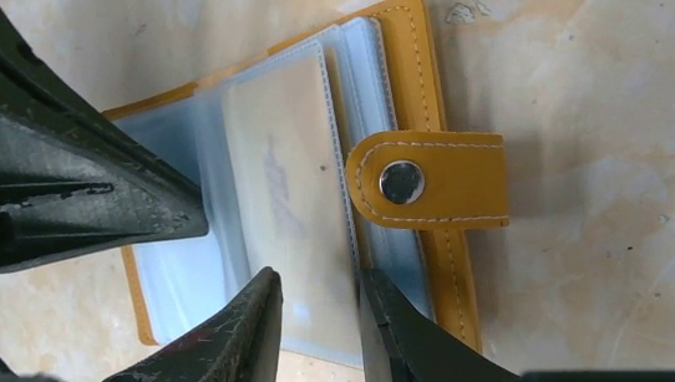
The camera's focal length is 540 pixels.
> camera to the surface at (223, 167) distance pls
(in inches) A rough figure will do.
About 8in
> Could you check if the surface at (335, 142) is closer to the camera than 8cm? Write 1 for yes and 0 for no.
0
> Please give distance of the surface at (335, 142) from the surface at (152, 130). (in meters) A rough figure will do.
About 0.10m
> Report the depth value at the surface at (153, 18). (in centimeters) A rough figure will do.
About 22cm
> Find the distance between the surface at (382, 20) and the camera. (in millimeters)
About 149mm
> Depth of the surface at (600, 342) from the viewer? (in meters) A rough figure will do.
About 0.14m
